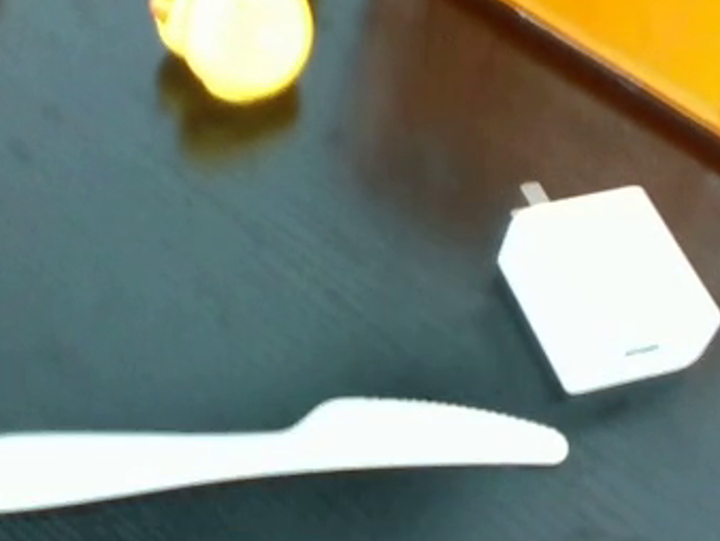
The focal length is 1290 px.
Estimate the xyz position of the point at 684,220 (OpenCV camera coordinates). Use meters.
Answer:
(0.111, -0.017, 0.460)

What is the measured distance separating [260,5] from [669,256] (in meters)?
0.16

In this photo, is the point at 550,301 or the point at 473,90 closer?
the point at 550,301

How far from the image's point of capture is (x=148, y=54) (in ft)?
1.53

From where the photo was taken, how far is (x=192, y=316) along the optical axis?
0.40 metres

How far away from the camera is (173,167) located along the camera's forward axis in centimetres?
43.6

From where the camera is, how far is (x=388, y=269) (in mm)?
424

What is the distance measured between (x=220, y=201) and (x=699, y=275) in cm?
16.2

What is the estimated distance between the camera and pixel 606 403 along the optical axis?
40.5 cm

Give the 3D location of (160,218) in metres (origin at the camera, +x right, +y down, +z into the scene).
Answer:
(-0.065, -0.017, 0.422)

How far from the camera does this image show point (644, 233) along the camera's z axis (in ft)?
1.35

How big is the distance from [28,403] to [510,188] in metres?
0.18

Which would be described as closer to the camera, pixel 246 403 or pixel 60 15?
pixel 246 403

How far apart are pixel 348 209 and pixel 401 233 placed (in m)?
0.02

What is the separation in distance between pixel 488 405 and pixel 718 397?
0.07 metres

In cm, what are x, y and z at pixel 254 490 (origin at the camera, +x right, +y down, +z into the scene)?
(-3.0, 6.3, 36.5)

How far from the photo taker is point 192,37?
0.44 m

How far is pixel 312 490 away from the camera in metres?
0.37

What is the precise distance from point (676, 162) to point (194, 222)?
17.5 cm

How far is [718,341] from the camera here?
0.43 metres
